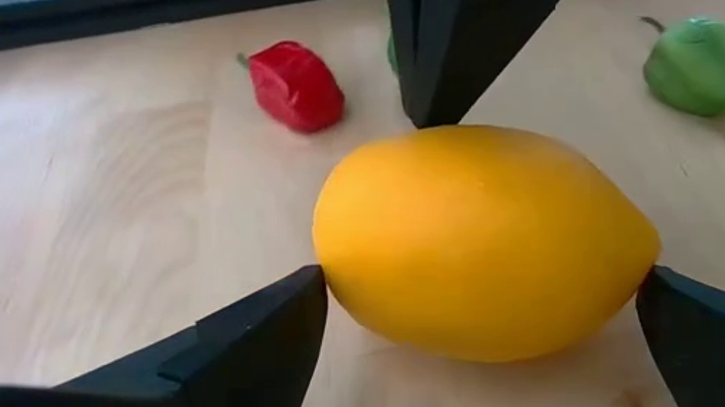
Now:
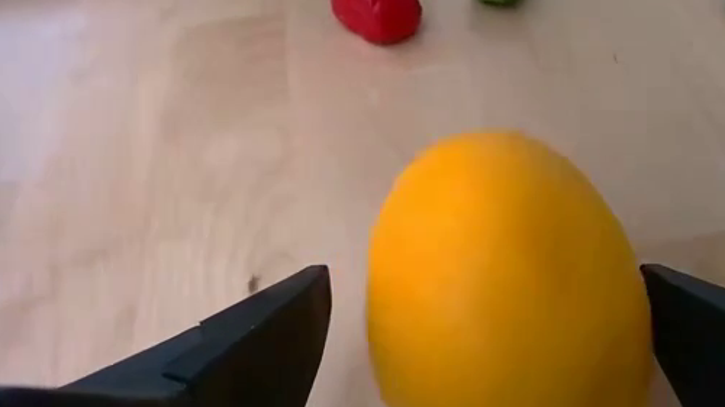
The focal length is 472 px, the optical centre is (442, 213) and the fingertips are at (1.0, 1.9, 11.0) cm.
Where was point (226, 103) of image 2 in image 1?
[139, 192]
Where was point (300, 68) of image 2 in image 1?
[217, 157]
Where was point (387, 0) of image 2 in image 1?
[304, 90]
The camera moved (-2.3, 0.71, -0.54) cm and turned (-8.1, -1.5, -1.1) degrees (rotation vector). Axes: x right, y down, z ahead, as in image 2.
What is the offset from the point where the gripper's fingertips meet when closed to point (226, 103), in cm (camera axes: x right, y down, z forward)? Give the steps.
Same point in image 1: (139, 192)
Lens distortion: small
Without the rotation = (139, 192) rotated by (8.1, 1.5, 1.1) degrees = (152, 119)
Parallax in x = 152 - 226 = -74 px
Pixels from centre = 152 - 442 = -290 px
Depth = (focal length * move right - pixels from centre * move ahead) / parallax = (472 * (-2.3) - (-290) * (-0.54)) / (-74) = (-1085.6 - 156.6) / (-74) = -1242.2 / (-74) = 16.8 cm
Right of the camera = (x - centre x) * depth / focal length = (226 - 442) * 16.8 / 472 = -7.7 cm
Down from the camera = (y - centre y) * depth / focal length = (103 - 213) * 16.8 / 472 = -3.9 cm
From the fingertips = (right, down, depth) - fingertips = (-7.7, -3.9, 16.8) - (1.0, 1.9, 11.0) = (-8.7, -5.8, 5.8) cm
If I closed now, would that point be between the fingertips? no
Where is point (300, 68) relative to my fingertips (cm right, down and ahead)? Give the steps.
Same point in image 1: (217, 157)
Lens distortion: small
Without the rotation = (217, 157) rotated by (8.1, 1.5, 1.1) degrees = (228, 85)
Parallax in x = 228 - 300 = -72 px
Pixels from centre = 228 - 442 = -214 px
Depth = (focal length * move right - pixels from centre * move ahead) / parallax = (472 * (-2.3) - (-214) * (-0.54)) / (-72) = (-1085.6 - 115.56) / (-72) = -1201.16 / (-72) = 16.7 cm
Right of the camera = (x - centre x) * depth / focal length = (300 - 442) * 16.7 / 472 = -5.0 cm
Down from the camera = (y - centre y) * depth / focal length = (68 - 213) * 16.7 / 472 = -5.1 cm
From the fingertips = (right, down, depth) - fingertips = (-5.0, -5.1, 16.7) - (1.0, 1.9, 11.0) = (-6.0, -7.0, 5.7) cm
If I closed now, would that point be between the fingertips? no
